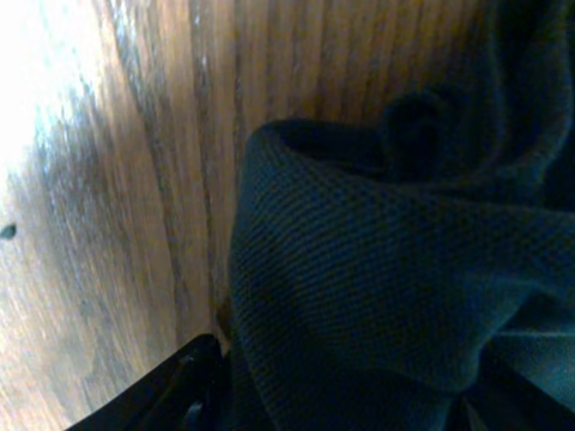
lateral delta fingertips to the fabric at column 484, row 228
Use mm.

Close to 24 millimeters right.

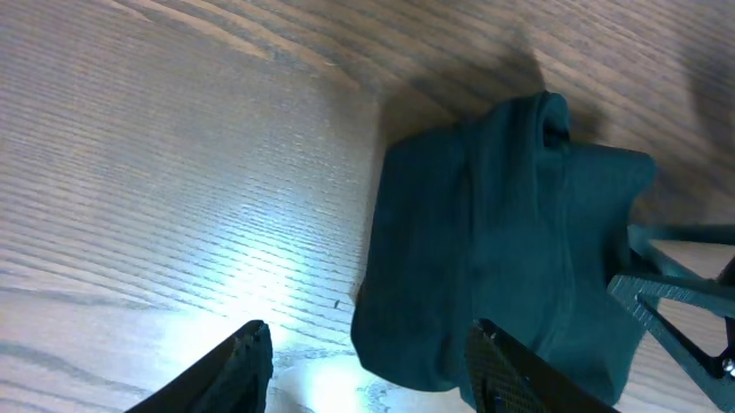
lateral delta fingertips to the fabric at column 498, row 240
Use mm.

Close to 71 millimeters right.

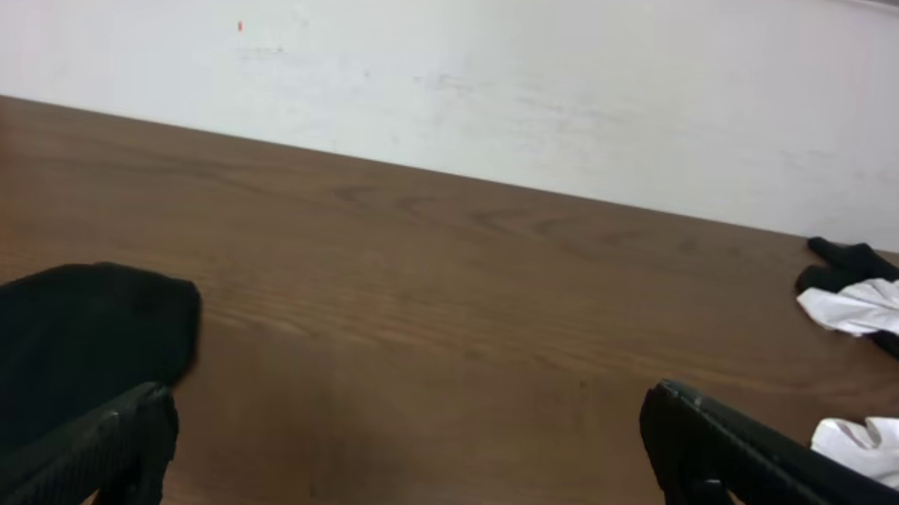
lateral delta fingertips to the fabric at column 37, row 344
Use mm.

Close to 289 millimeters left.

